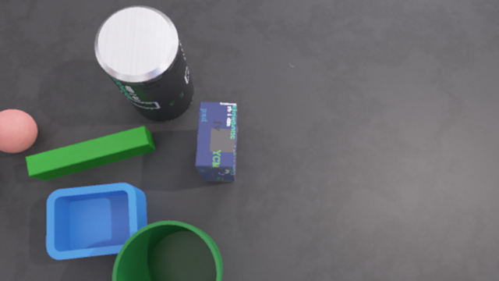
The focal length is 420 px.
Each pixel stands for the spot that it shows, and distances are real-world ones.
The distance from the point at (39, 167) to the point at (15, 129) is 0.043 meters.
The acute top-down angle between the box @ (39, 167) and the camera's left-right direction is 16°.
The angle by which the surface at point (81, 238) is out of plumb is 90°.
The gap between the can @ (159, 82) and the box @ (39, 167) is 0.013 meters.
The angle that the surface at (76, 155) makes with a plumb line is 90°.
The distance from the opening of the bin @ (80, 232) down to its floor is 0.035 meters.
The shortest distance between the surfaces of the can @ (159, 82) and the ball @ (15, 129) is 0.095 meters.
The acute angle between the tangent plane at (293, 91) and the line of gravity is 90°.
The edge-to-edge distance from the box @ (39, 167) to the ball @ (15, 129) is 0.014 meters.
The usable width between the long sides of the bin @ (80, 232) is 0.049 meters.
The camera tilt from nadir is 13°.
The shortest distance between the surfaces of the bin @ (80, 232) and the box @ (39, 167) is 0.022 meters.
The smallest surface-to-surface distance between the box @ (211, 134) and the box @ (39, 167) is 0.053 meters.
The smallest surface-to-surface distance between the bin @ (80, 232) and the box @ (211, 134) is 0.061 meters.
